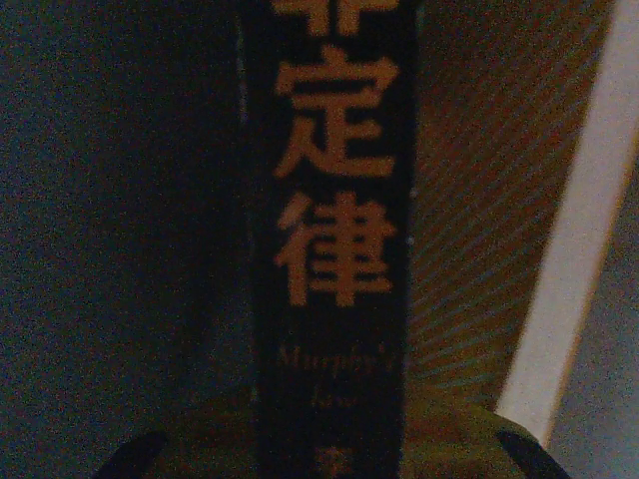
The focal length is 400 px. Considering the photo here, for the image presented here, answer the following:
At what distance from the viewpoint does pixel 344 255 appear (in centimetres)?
4.9

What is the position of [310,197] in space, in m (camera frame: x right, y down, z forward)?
(-0.001, -0.006, 0.048)

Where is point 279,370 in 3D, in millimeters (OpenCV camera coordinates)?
(-5, 17, 52)

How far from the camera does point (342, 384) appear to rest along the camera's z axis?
0.052 m

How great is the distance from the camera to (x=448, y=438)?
6.1 cm

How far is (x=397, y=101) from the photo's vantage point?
4.5 cm

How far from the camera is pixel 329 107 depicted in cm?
4.5

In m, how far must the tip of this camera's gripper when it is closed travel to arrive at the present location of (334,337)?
0.047

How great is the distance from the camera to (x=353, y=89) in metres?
0.045

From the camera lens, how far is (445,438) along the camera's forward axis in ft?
0.200

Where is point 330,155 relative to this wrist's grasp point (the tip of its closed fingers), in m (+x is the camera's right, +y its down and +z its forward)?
(-0.001, -0.045, -0.047)

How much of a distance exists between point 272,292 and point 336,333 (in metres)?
0.010

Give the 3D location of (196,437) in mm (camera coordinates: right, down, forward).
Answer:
(-19, 30, 61)

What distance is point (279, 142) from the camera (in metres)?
0.046

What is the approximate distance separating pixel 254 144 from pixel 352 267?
0.76 inches

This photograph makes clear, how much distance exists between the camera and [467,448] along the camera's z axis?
0.058 meters

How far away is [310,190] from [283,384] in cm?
2.6
